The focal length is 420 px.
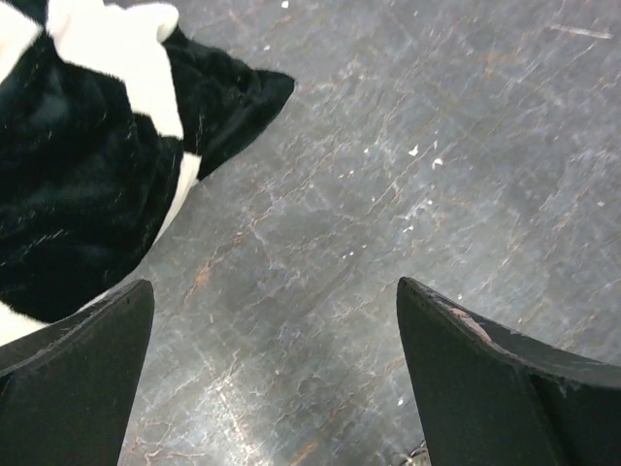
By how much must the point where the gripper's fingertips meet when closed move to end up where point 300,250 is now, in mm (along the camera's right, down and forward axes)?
(4, -3, 228)

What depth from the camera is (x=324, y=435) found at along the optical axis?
34.5cm

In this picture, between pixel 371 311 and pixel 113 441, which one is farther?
pixel 371 311

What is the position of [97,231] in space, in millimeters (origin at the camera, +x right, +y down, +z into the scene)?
(-132, -1, 250)

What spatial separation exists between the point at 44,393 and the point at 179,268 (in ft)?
0.963

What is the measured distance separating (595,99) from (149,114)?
1.413ft

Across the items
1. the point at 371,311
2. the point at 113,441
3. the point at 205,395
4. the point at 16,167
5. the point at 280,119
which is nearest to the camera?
the point at 113,441

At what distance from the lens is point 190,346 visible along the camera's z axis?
0.348 m

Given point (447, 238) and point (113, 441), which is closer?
point (113, 441)

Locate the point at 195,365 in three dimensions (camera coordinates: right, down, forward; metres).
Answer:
(-0.097, 0.111, 0.345)

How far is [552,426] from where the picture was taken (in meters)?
0.067

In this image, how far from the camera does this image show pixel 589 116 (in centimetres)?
43.6

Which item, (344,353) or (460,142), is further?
(460,142)

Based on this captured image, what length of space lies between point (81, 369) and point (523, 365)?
0.298ft

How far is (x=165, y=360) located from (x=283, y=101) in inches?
10.03

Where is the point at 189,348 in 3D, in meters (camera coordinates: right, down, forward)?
(-0.103, 0.098, 0.348)

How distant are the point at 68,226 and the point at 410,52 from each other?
0.361 metres

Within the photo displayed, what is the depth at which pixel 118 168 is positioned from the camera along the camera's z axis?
24.5 cm

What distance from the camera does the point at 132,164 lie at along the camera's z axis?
25.2 cm

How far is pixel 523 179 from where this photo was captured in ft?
1.357

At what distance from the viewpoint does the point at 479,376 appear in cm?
9.0

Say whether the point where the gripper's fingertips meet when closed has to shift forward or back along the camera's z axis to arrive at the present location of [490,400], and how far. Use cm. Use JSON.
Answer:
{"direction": "back", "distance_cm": 6.3}

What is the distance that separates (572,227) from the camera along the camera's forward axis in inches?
16.06

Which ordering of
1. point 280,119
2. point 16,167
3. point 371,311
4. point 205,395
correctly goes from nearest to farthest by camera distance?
point 16,167
point 205,395
point 371,311
point 280,119

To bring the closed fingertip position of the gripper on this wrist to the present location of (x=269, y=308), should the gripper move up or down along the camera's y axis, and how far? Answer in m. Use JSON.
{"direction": "down", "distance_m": 0.046}

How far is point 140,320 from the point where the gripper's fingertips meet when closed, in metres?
0.046

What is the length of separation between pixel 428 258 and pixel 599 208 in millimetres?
175
